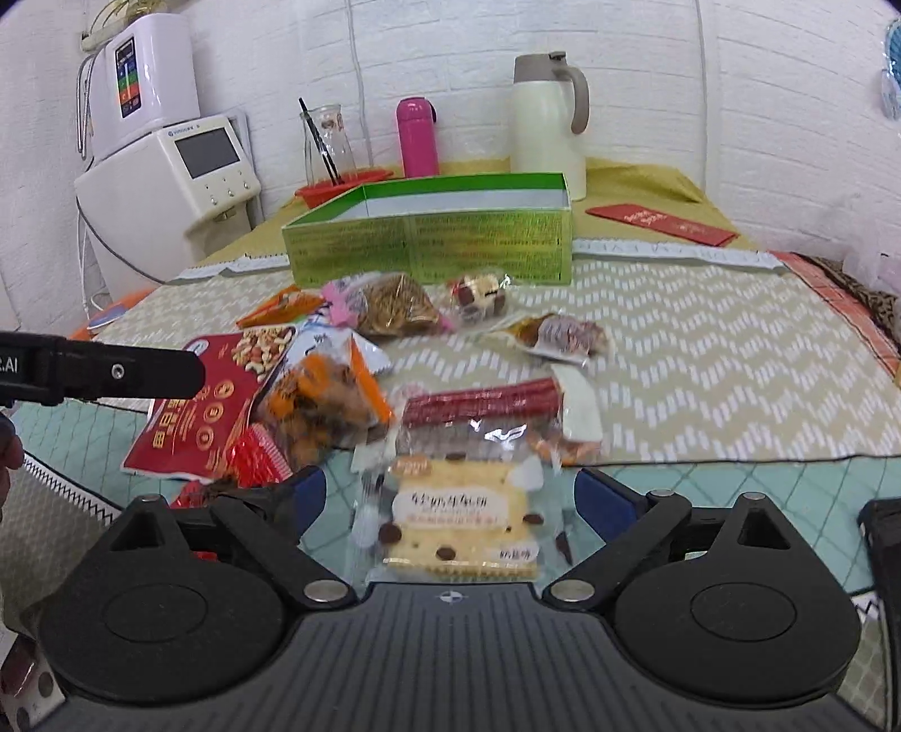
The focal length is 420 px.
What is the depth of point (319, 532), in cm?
17.4
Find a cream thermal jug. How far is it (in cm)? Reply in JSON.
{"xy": [549, 121], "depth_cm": 57.1}
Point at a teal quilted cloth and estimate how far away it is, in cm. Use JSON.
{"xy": [731, 478], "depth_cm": 16.6}
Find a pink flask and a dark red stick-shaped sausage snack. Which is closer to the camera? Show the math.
Pink flask: pixel (416, 138), depth ≈ 66.2 cm
Dark red stick-shaped sausage snack: pixel (485, 402), depth ≈ 20.4 cm
Compare the depths: 20.4 < 66.2
Closer to the camera: dark red stick-shaped sausage snack
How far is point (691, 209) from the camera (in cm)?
58.8
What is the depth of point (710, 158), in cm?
62.1
